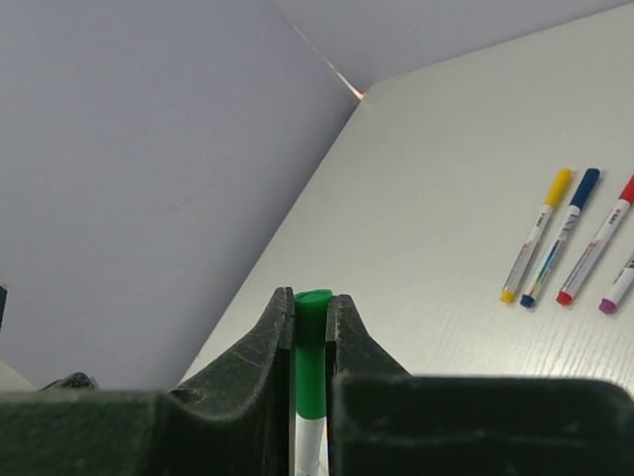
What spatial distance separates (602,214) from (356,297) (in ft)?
0.88

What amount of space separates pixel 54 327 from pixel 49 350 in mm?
32

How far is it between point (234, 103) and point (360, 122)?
0.693 feet

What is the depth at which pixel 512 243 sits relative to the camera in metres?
0.46

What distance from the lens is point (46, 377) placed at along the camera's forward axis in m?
0.70

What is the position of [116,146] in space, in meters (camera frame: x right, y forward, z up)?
(-0.288, 0.740, 0.132)

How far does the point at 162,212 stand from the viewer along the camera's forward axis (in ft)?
2.56

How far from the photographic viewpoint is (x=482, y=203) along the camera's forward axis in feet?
1.71

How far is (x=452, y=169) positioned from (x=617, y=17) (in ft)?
0.80

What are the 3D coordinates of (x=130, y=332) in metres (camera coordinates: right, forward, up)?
(-0.276, 0.760, -0.141)

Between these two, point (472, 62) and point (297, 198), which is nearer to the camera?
point (472, 62)

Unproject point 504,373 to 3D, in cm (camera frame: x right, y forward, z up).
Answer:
(14.7, 38.7, -10.6)

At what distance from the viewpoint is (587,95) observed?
1.659 feet

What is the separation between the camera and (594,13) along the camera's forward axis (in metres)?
0.58

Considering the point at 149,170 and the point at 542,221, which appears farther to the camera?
the point at 149,170

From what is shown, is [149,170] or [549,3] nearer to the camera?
[549,3]

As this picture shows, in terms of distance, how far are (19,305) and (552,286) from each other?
0.65m

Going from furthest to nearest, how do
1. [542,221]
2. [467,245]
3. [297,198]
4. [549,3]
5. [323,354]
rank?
[297,198]
[549,3]
[467,245]
[542,221]
[323,354]

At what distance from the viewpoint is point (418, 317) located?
0.49 m

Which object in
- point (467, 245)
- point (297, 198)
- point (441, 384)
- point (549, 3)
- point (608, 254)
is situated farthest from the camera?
point (297, 198)

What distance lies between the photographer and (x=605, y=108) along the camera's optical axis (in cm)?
47.8

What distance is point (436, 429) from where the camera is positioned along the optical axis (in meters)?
0.04

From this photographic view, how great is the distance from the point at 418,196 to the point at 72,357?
52.4 centimetres
